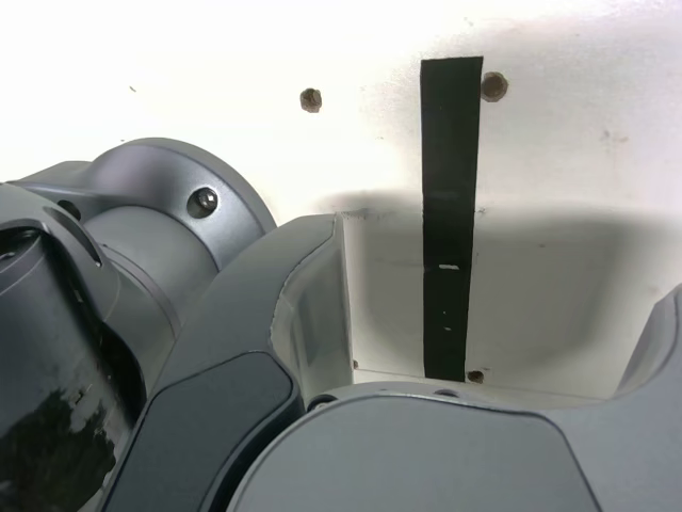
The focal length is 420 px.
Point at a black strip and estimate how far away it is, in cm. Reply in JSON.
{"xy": [450, 212], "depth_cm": 16.4}
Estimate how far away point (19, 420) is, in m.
0.10
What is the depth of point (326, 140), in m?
0.16
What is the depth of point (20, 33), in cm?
17.1
